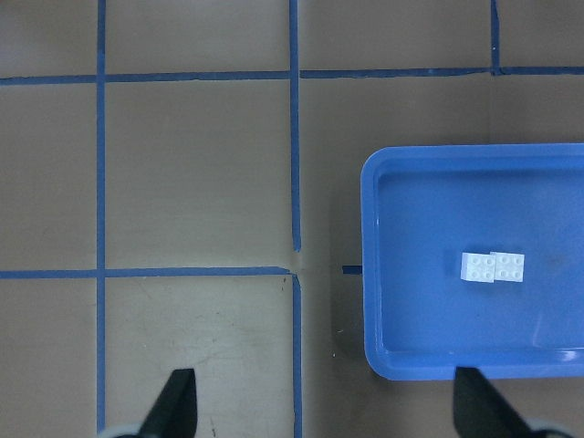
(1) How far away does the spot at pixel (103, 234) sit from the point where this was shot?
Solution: About 525 millimetres from the camera.
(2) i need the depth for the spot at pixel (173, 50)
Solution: About 529 millimetres from the camera.
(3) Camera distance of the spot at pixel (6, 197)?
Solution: Around 528 millimetres.
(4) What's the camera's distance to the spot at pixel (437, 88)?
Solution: About 521 millimetres.
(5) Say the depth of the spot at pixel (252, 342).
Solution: 517 millimetres, roughly.
